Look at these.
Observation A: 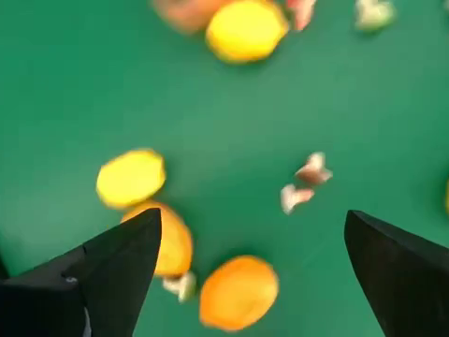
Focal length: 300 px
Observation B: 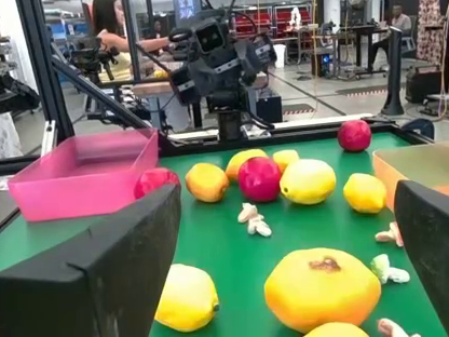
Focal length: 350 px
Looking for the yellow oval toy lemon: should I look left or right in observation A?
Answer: left
